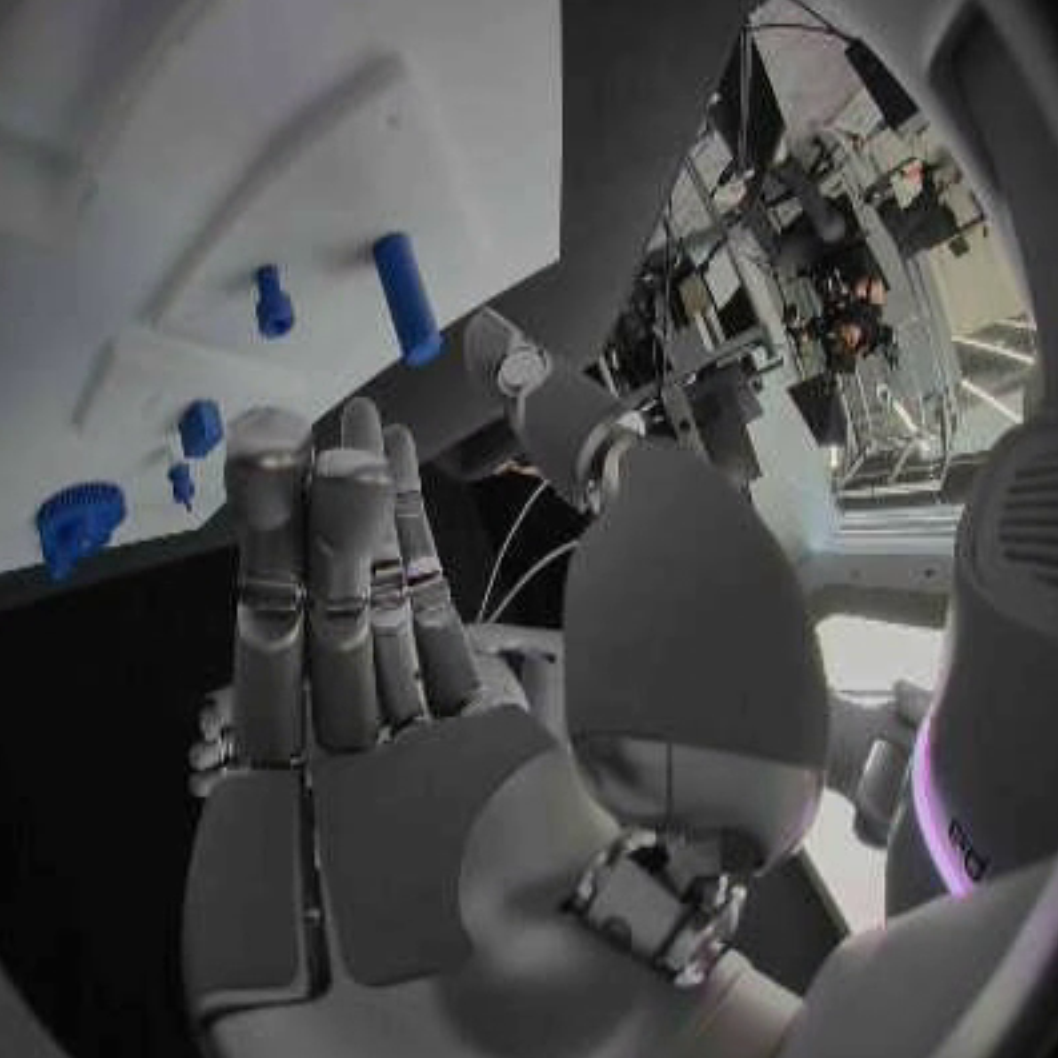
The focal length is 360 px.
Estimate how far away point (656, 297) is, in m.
1.13
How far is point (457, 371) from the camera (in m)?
0.33
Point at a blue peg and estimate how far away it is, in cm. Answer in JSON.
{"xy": [409, 299], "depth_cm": 12.5}
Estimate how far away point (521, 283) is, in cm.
23.1
